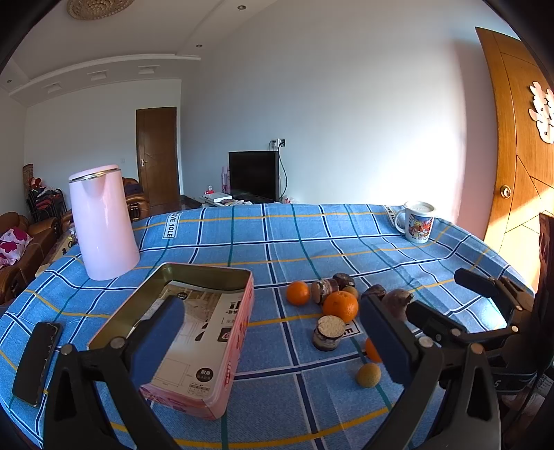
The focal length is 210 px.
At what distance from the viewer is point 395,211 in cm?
57.6

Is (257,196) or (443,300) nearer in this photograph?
(443,300)

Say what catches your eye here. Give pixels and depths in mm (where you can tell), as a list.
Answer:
- pink kettle (102, 222): 298 mm
- black phone (36, 362)

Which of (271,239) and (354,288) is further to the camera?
(271,239)

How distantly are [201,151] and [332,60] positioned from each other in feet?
8.37

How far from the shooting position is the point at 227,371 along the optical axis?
0.522 ft

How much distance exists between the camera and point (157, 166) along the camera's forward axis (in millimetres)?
3697

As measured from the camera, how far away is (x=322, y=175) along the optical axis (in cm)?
154.9

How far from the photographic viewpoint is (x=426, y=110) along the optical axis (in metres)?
0.80

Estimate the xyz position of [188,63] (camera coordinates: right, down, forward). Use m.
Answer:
(-1.463, -3.088, 2.598)

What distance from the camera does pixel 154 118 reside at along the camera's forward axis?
3279 mm

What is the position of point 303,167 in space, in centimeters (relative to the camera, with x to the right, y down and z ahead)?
(26.8, -57.5, 166.4)

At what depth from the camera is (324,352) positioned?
0.21 meters

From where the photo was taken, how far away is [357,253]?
42.7 centimetres

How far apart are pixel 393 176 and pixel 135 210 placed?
3148 millimetres

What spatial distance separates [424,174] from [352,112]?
62.9 cm

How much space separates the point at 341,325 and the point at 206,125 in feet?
10.95

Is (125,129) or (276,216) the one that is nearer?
(276,216)
